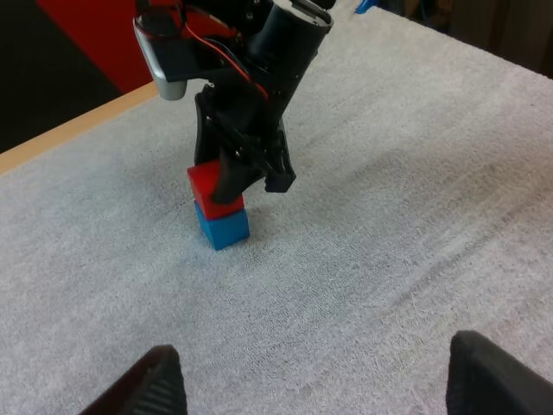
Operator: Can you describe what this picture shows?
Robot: A black robot arm has its gripper around a red cube that sits on top of a blue cube on a pale grey surface.
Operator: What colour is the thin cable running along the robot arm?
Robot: The cable is red.
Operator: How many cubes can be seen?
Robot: There are two cubes.
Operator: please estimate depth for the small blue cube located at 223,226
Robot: 0.485 m
